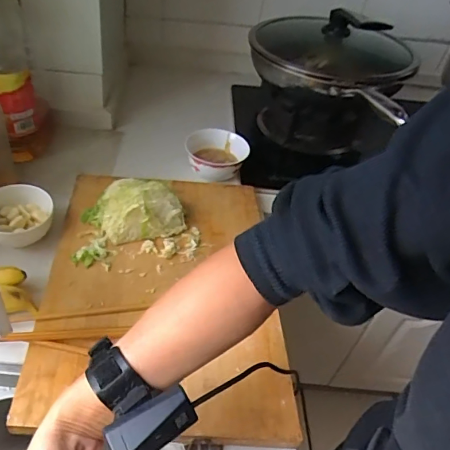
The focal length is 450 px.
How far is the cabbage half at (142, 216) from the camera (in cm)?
72.7
